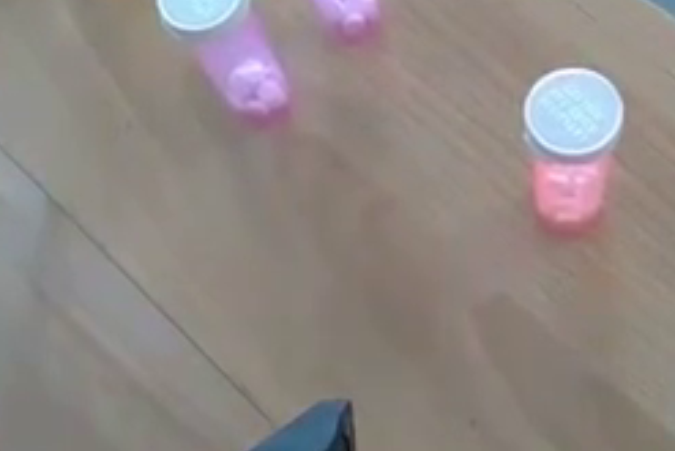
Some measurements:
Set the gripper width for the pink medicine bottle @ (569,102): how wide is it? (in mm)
roughly 21 millimetres
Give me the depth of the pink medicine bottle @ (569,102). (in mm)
Approximately 238 millimetres.
